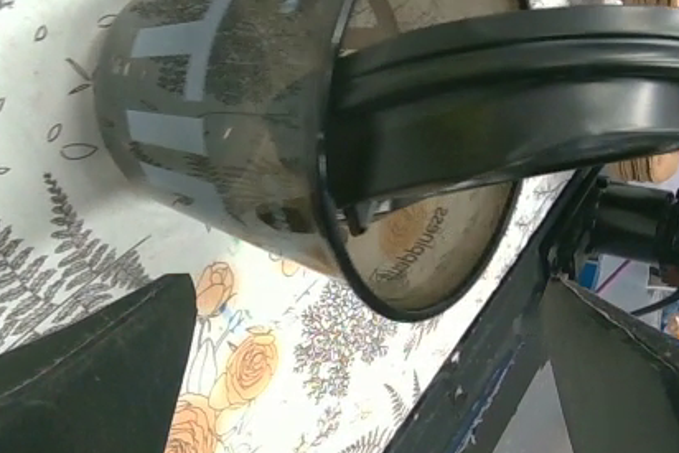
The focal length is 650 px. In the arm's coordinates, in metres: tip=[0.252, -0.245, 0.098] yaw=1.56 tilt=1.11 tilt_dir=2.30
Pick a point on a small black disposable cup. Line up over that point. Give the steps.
Small black disposable cup: pixel (213, 76)
Spot straight below the gripper: (368, 291)
Offset right in the image ≈ -0.026 m
Offset up in the image ≈ 0.049 m
Image right, in the arm's axes = (cos(yaw), sin(yaw)) = (cos(1.56), sin(1.56)) = (0.011, 1.000)
Image up, in the arm's axes = (-sin(yaw), cos(yaw)) = (-1.000, 0.011)
Move = offset right × image right + offset up × image up = -0.026 × (0.011, 1.000) + 0.049 × (-1.000, 0.011) = (-0.049, -0.025) m
New position = tip + move = (0.252, -0.245) + (-0.049, -0.025) = (0.203, -0.270) m
Distance to move = √((-0.049)² + (-0.025)²) = 0.055 m
Lined up already (within 0.02 m)? 0.055 ≥ 0.02, so no
